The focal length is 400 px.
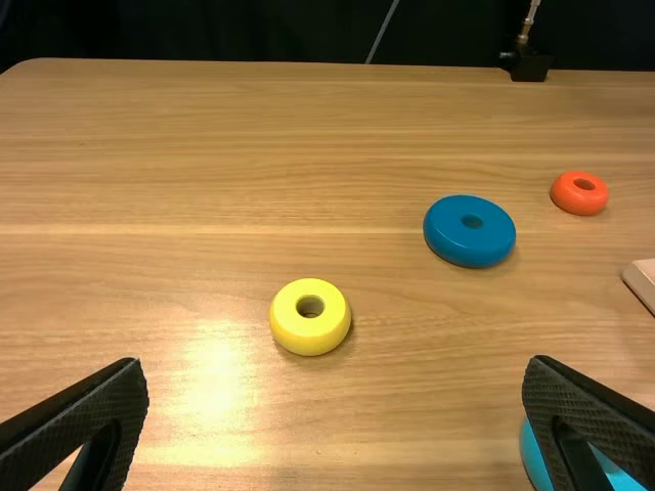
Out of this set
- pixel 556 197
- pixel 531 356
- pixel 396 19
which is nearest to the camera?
pixel 531 356

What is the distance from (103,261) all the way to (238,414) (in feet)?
0.506

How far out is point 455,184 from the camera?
14.18 inches

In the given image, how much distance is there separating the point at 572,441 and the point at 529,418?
0.042 feet

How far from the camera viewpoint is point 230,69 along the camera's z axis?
0.538m

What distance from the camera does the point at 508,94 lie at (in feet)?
1.661

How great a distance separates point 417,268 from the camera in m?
0.285

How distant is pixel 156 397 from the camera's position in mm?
211

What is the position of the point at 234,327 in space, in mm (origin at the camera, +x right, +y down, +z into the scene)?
(-59, 51, 244)

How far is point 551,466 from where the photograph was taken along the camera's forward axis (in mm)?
72

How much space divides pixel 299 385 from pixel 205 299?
86 mm

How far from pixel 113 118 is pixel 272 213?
0.803ft

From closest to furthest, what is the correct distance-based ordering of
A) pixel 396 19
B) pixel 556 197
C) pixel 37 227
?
pixel 37 227 → pixel 556 197 → pixel 396 19

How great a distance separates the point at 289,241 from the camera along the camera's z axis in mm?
300

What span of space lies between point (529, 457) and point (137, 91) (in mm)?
523

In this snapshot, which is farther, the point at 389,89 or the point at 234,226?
the point at 389,89

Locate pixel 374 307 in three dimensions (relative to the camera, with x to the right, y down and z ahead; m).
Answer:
(0.028, 0.041, 0.258)

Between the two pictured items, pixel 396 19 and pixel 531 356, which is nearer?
pixel 531 356

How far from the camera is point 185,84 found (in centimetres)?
49.8

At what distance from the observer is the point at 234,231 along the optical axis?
306 millimetres

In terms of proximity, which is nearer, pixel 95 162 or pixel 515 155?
pixel 95 162

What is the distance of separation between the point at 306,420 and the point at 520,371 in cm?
12.4

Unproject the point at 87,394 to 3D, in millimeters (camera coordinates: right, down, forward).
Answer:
(-42, 26, 68)
